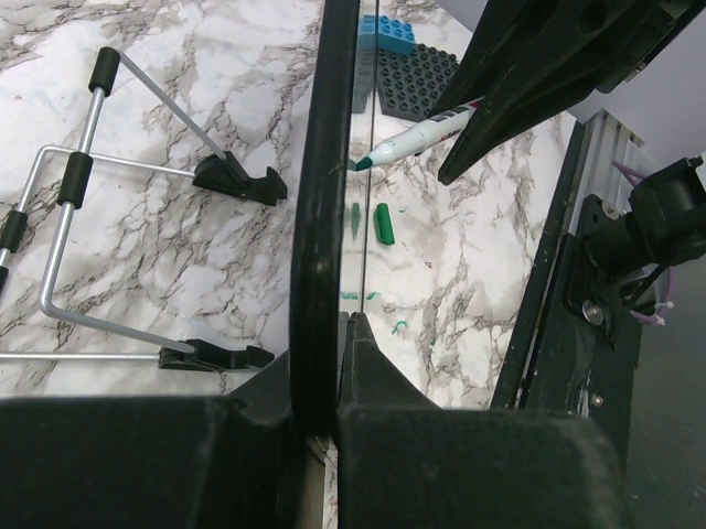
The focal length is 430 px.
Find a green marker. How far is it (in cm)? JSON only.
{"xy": [383, 223], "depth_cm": 40.7}
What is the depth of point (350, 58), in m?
0.079
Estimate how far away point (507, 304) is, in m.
0.442
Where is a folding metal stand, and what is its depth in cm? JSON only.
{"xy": [218, 173], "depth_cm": 34.0}
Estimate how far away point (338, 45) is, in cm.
7.9
